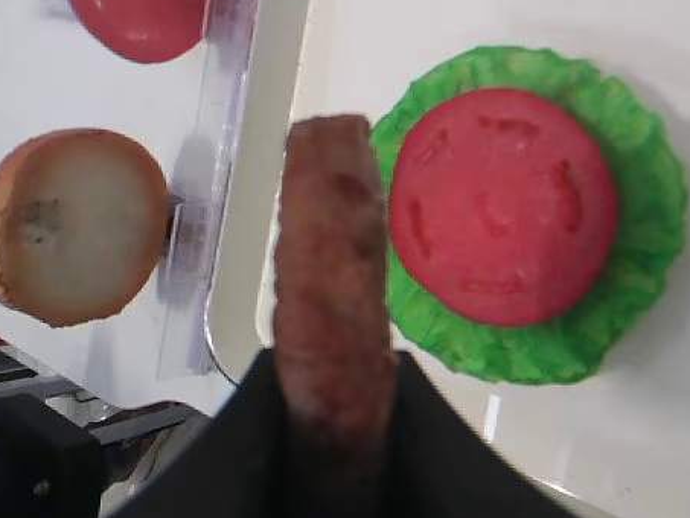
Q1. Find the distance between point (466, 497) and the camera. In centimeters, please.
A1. 7.6 cm

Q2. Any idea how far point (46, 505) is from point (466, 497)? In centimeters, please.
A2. 43.4 cm

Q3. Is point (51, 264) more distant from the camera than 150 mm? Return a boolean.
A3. true

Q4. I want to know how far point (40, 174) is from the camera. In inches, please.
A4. 12.6 in

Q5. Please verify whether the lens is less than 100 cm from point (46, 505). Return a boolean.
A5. true

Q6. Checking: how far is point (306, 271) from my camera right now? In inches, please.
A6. 3.8 in

